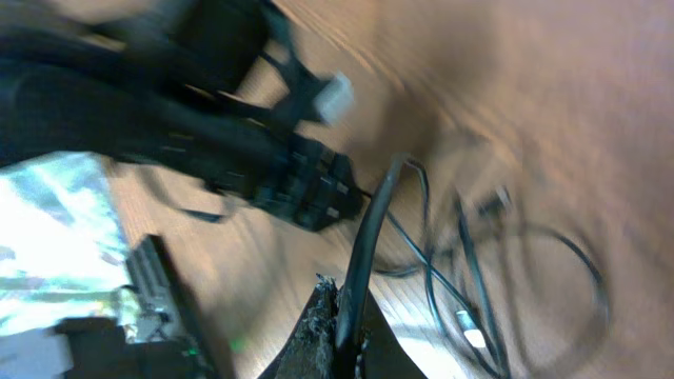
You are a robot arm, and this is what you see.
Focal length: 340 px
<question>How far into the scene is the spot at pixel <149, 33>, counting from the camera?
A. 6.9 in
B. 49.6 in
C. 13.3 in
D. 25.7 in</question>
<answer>A</answer>
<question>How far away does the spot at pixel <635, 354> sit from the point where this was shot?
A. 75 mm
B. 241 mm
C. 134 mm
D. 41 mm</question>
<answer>B</answer>
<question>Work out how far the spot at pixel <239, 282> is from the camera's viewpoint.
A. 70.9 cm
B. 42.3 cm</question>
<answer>B</answer>
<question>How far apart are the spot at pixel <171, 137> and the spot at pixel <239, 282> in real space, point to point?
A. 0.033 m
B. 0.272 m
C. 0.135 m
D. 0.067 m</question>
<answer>B</answer>
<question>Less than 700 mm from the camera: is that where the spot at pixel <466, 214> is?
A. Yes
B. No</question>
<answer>A</answer>
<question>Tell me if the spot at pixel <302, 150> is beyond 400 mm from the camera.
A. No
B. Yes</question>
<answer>A</answer>
